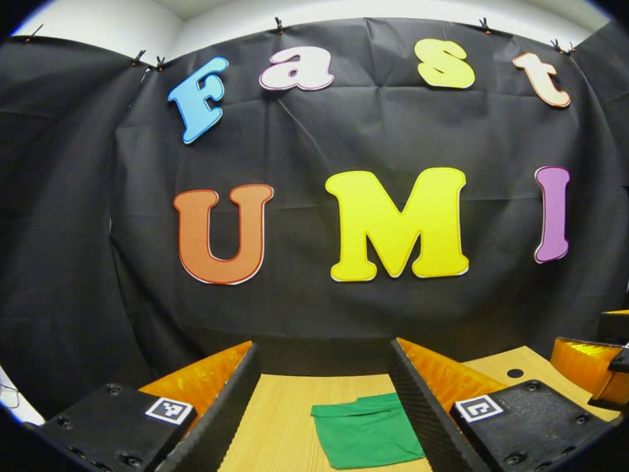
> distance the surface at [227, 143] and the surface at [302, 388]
85.7cm
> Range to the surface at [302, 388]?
65.3cm
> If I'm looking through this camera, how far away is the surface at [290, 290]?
65.1cm
